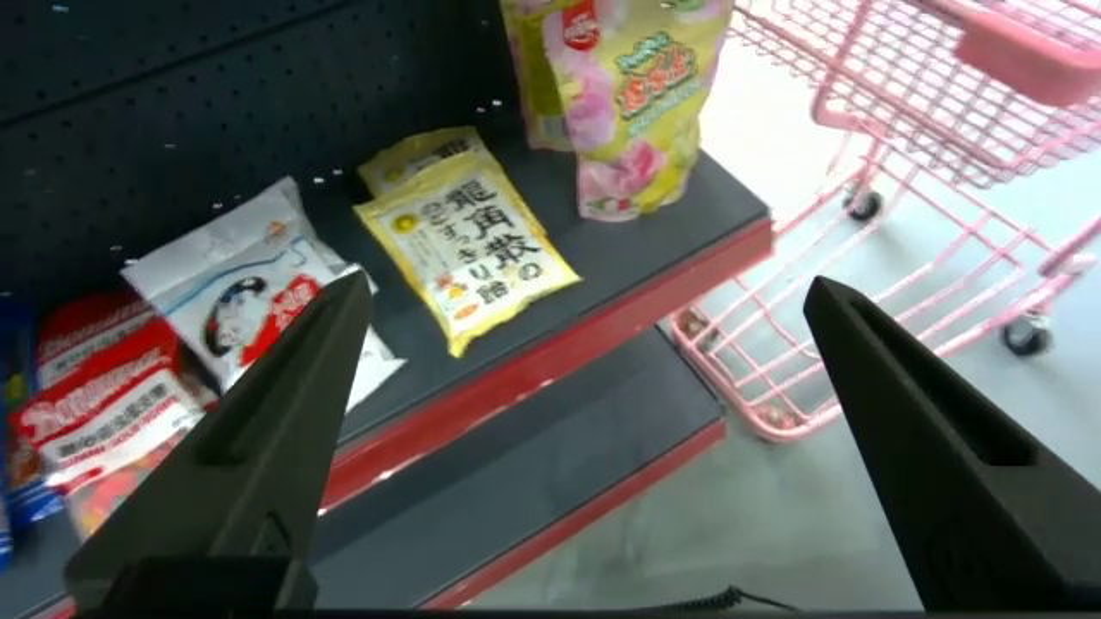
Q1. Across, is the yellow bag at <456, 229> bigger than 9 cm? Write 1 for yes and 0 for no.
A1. 1

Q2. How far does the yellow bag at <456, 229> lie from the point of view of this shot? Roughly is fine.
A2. 52 cm.

